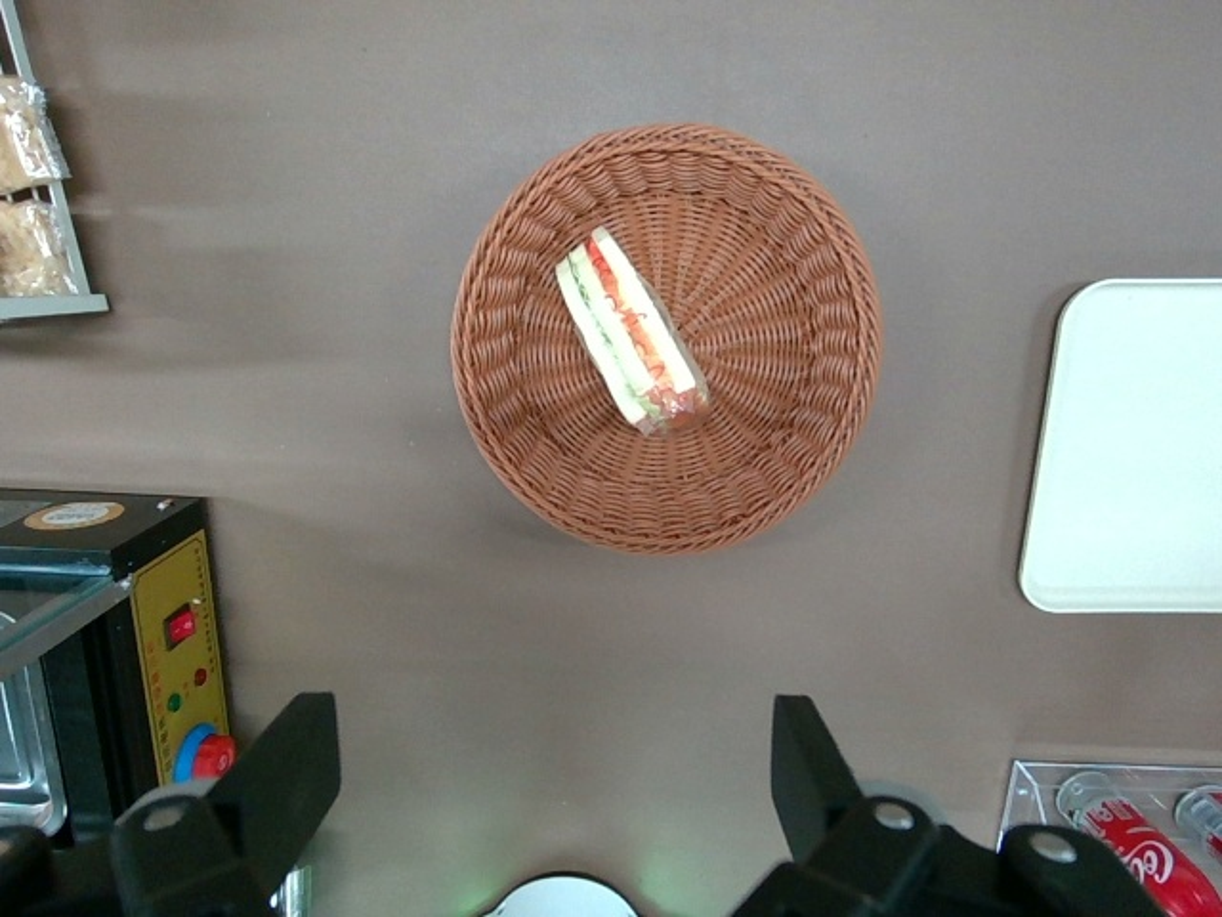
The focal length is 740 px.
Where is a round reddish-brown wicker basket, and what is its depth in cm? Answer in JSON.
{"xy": [764, 461], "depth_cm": 55.9}
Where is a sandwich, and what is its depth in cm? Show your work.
Location: (631, 331)
Endpoints: (589, 354), (665, 310)
Apparent size = sqrt((665 - 589)^2 + (354 - 310)^2) = 88 px
Physical size ≈ 5.5 cm
Distance from the camera = focal length * physical size / apparent size = 740 * 5.5 / 88 = 46.2 cm
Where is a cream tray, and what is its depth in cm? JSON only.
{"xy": [1127, 449], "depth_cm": 57.4}
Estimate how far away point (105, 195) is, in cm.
53.9
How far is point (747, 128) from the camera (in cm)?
51.8
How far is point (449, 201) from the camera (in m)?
0.535
